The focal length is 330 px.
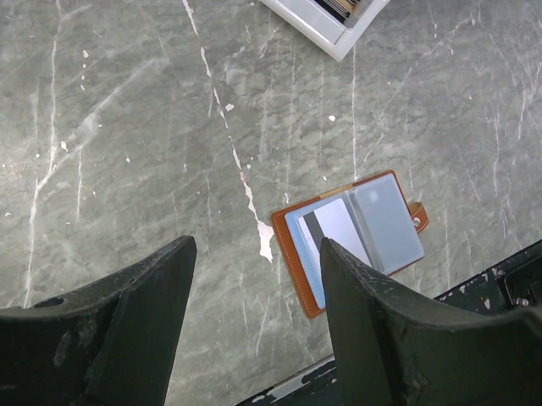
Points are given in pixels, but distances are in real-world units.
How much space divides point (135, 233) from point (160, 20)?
200 millimetres

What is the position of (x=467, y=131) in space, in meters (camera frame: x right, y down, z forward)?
(0.257, -0.096, 0.427)

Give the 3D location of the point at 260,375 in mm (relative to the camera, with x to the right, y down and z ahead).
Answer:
(-9, 149, 288)

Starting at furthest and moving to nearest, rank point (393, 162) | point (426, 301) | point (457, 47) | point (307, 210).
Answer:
point (457, 47), point (393, 162), point (307, 210), point (426, 301)

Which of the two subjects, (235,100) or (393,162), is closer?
(235,100)

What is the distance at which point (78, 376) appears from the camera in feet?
0.209

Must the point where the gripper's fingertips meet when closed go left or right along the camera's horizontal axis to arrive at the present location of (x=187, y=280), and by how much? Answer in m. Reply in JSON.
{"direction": "left", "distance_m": 0.036}

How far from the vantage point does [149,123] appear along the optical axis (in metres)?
0.289

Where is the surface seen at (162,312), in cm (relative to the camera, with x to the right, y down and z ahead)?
(-3.5, 3.5, 10.8)

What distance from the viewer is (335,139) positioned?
35.3 cm

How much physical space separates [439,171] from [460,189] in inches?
1.49

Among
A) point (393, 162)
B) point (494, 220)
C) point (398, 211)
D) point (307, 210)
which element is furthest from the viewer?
point (494, 220)

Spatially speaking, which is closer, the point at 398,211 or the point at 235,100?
the point at 235,100

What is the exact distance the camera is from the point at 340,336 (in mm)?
112

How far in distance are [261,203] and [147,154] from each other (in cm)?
10.9

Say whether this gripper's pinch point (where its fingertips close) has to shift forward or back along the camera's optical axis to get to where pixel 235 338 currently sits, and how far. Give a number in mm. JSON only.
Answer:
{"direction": "forward", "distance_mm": 137}

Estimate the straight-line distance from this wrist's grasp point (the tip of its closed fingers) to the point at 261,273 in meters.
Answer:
0.160

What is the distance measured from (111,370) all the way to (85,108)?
0.259 metres

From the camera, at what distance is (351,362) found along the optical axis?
0.317 feet

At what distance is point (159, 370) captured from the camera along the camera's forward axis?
0.107m

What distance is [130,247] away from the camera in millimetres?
269

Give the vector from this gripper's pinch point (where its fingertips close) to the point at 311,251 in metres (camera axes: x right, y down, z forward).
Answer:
(0.037, 0.025, 0.162)

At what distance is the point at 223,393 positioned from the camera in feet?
0.904

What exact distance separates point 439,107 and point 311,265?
0.896 feet

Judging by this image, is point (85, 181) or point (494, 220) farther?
point (494, 220)

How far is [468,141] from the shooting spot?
1.394ft

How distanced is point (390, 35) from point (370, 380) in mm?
433
